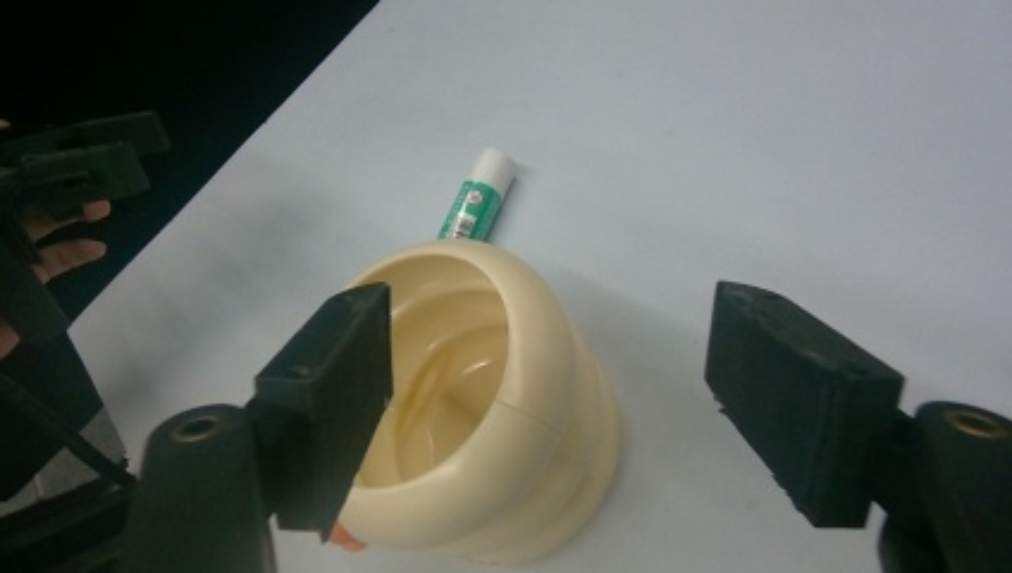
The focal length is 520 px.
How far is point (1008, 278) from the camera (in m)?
0.191
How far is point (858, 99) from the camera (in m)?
0.256
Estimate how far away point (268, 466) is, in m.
0.068
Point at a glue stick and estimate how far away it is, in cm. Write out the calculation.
Position in the image: (473, 213)
Opposite edges: (460, 189), (496, 207)
Span in the image = sqrt((496 - 460)^2 + (207 - 189)^2) = 40 px
Physical span ≈ 2.3 cm
Depth = focal length * physical span / span in the image = 520 * 2.3 / 40 = 29.9 cm
